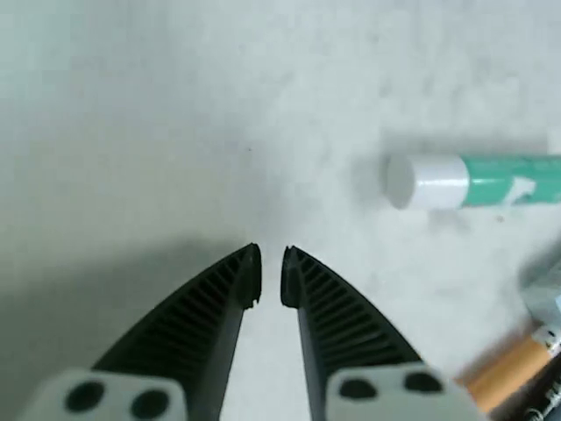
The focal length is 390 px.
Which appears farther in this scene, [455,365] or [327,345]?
[455,365]

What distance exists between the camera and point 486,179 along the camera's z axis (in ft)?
0.500

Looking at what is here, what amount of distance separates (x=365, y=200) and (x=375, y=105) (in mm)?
38

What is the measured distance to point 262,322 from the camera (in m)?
0.150

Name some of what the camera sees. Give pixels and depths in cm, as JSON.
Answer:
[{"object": "glue stick", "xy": [473, 180], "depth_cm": 15.1}, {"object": "orange pen", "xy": [504, 373], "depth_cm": 16.7}]

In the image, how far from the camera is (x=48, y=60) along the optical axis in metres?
0.133

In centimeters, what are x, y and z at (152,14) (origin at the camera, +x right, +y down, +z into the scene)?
(-4.7, -6.8, 13.8)

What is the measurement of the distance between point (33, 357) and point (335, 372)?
0.105 m

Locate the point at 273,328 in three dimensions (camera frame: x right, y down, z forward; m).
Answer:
(-0.006, 0.045, 0.151)

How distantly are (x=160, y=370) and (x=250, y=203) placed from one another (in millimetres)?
75

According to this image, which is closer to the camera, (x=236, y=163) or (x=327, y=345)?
(x=327, y=345)

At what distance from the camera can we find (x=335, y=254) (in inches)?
6.12

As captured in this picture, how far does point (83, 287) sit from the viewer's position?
135 mm

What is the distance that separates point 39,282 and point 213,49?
0.327ft

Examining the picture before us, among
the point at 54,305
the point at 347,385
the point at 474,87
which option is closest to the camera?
the point at 347,385

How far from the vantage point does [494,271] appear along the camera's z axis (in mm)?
174

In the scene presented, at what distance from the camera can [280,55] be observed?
14.8cm

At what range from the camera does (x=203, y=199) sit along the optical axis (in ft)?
0.474
